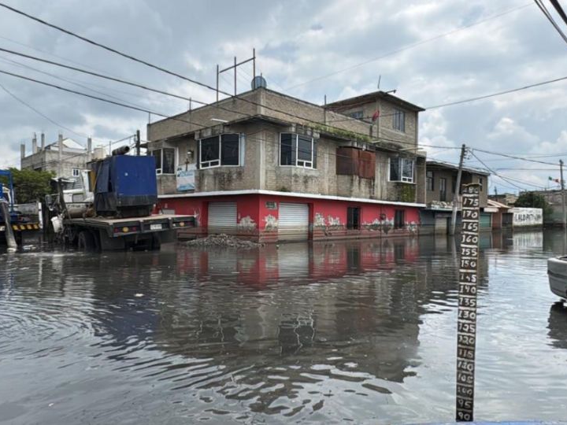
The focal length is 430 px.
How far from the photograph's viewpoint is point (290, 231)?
2320 cm

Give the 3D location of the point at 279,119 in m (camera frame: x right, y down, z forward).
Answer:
(-0.16, -4.87, 22.24)

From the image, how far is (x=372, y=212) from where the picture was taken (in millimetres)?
28274

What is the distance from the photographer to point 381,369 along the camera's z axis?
400 centimetres

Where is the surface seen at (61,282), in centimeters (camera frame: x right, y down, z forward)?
(-473, 151, 947)

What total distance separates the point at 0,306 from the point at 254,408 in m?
5.75

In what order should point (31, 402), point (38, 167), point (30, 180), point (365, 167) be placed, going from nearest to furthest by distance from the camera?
1. point (31, 402)
2. point (365, 167)
3. point (30, 180)
4. point (38, 167)

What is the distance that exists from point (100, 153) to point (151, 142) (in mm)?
3701

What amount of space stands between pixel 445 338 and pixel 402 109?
28757 mm

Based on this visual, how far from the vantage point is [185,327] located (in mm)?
5593

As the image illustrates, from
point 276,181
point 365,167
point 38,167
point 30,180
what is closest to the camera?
point 276,181

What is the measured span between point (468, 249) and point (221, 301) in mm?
5399

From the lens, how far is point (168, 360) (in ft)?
14.4

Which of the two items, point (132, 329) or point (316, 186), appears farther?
point (316, 186)

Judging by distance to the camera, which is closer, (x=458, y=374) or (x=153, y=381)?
(x=458, y=374)

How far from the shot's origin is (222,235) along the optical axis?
2102cm

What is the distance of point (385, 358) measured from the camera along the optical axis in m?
4.30

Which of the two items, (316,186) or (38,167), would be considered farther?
(38,167)

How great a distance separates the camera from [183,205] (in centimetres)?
2596

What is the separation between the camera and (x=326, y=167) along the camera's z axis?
2473 cm

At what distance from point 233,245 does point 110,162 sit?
633 centimetres

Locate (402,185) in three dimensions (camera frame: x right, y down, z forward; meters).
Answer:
(8.47, -1.93, 29.62)

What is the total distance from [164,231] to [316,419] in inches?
559
